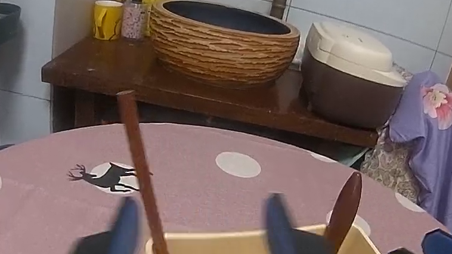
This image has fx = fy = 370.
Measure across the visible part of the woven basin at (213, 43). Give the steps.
Real size ~ 34.2 cm
Edges: (149, 27), (290, 61)
Size in the image = sqrt((290 - 149)**2 + (61 - 27)**2) = 145 px
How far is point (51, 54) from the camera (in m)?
0.834
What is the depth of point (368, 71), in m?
0.700
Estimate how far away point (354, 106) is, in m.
0.743
